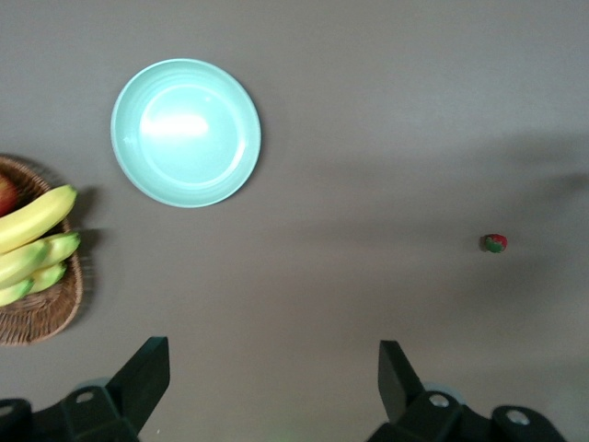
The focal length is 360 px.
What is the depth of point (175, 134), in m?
0.503
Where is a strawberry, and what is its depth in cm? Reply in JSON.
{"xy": [495, 242], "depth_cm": 58.0}
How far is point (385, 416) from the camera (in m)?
0.667
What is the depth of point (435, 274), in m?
0.609
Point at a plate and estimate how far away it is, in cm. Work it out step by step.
Position in the image: (186, 133)
Endpoints: (110, 133), (261, 133)
Size in the image = 261 - 110 = 151 px
Actual size ≈ 20.1 cm
Distance = focal length · actual size / size in the image = 360 · 20.1 / 151 = 47.9 cm
